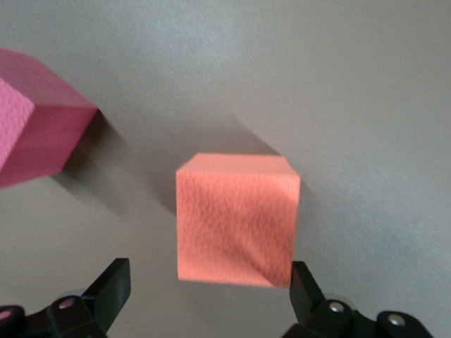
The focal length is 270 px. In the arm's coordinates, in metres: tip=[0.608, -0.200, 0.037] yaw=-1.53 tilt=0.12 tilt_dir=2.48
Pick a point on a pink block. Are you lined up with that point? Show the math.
Pink block: at (238, 200)
Spot straight below the gripper: (218, 244)
Error right in the picture ≈ 0.018 m
Error up in the picture ≈ 0.053 m
Picture right, in the arm's axes = (cos(yaw), sin(yaw)) = (cos(-1.53), sin(-1.53)) = (0.041, -0.999)
Picture up, in the arm's axes = (-sin(yaw), cos(yaw)) = (0.999, 0.041)
Move = error right × picture right + error up × picture up = 0.018 × (0.041, -0.999) + 0.053 × (0.999, 0.041) = (0.054, -0.016) m
New position = tip + move = (0.608, -0.200) + (0.054, -0.016) = (0.662, -0.216) m
Length of the move = √(0.054² + (-0.016)²) = 0.056 m
Lined up (within 0.02 m)? 0.056 ≥ 0.02, so no
